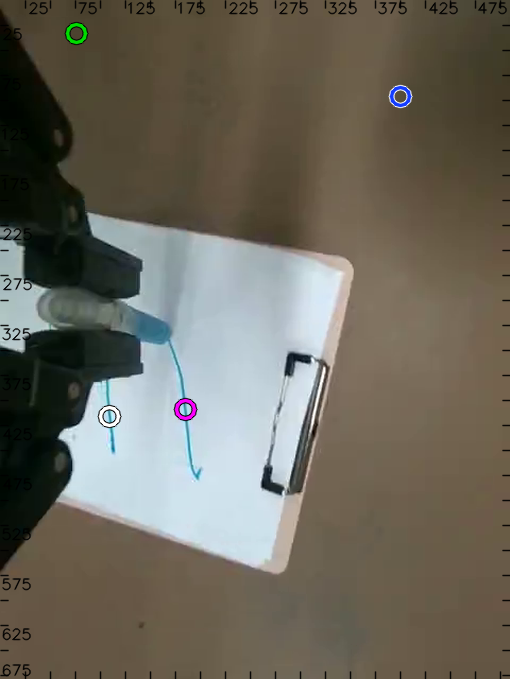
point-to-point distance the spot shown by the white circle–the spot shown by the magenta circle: 61 mm
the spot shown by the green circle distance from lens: 270 mm
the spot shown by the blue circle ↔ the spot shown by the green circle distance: 216 mm
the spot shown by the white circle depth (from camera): 298 mm
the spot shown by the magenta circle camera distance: 284 mm
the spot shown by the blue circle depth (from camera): 235 mm
